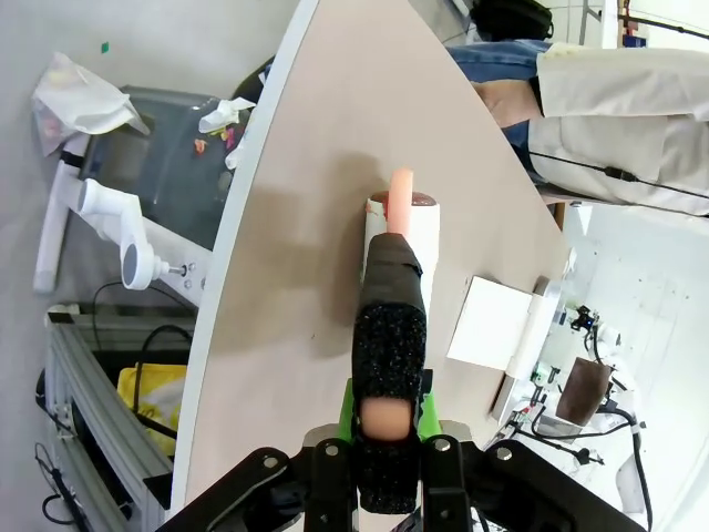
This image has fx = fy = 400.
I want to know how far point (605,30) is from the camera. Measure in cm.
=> 114.2
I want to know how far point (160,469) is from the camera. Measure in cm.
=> 44.7
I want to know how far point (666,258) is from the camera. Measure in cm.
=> 308.4
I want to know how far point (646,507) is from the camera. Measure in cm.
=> 80.2
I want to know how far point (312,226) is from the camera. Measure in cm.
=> 22.4
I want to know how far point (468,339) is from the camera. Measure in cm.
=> 46.5
